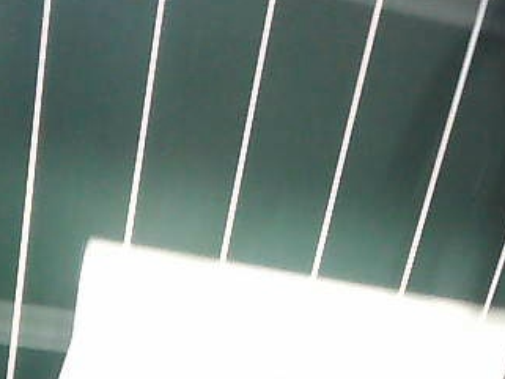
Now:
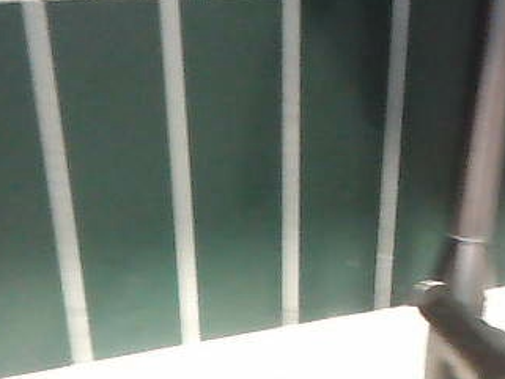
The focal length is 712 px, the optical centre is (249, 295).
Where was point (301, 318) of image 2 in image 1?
[411, 292]
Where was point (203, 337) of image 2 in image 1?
[324, 279]
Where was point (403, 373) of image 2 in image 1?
[489, 375]
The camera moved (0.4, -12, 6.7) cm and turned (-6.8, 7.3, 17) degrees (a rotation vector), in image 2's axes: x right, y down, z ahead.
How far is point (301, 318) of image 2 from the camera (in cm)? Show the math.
In image 1: (411, 292)
Lens distortion: small
Corrected for the turn = (411, 292) rotated by (6.8, -7.3, -17) degrees = (300, 175)
Disparity in y = 175 - 318 = -143 px
Pixels from centre = 175 - 295 = -120 px
Depth = (focal length * move down - pixels from centre * move ahead) / disparity = (712 * (-12) - (-120) * 6.7) / (-143) = (-8544 - (-804)) / (-143) = -7740 / (-143) = 54.1 cm
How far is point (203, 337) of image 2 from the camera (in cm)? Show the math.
In image 1: (324, 279)
Lens distortion: small
Corrected for the turn = (324, 279) rotated by (6.8, -7.3, -17) degrees = (214, 187)
Disparity in y = 187 - 337 = -150 px
Pixels from centre = 187 - 295 = -108 px
Depth = (focal length * move down - pixels from centre * move ahead) / disparity = (712 * (-12) - (-108) * 6.7) / (-150) = (-8544 - (-723.6)) / (-150) = -7820.4 / (-150) = 52.1 cm
